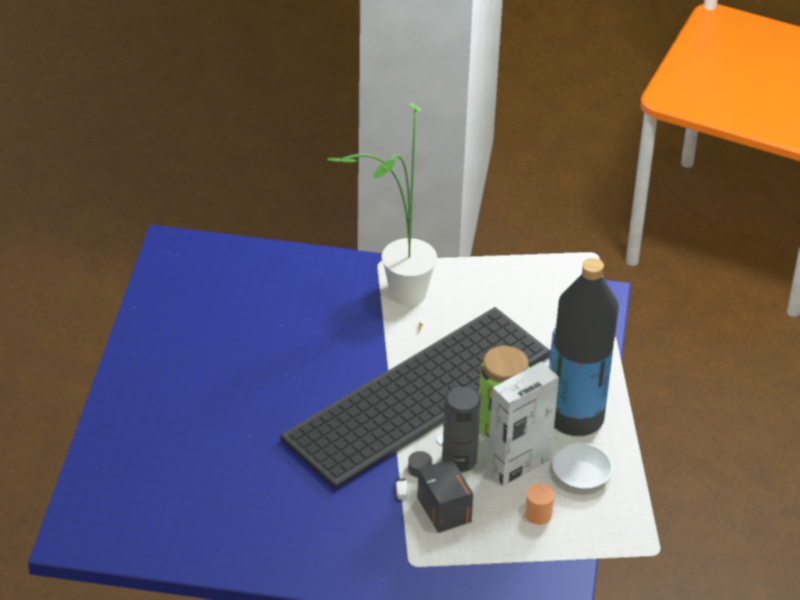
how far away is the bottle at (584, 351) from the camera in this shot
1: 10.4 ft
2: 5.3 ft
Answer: 1
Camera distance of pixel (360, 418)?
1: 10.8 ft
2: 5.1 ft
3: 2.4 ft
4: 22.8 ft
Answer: 1
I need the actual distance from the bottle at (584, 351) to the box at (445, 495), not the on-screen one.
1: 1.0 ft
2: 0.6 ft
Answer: 1
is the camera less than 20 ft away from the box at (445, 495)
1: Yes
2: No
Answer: 1
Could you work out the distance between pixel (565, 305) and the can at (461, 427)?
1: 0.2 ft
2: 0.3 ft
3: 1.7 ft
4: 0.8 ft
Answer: 4
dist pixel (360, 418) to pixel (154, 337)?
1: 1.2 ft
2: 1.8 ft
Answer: 1
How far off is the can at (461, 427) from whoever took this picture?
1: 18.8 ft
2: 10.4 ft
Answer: 2
